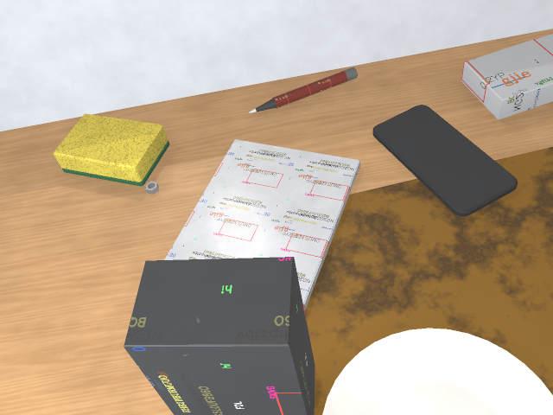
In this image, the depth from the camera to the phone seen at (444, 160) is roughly 599 mm.
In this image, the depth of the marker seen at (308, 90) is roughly 701 mm.
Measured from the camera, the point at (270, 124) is 687 mm away.
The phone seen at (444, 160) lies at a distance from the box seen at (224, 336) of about 364 mm.
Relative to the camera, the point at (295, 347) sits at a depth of 349 mm.
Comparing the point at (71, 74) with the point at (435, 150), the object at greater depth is the point at (71, 74).
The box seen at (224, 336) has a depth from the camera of 327 mm.
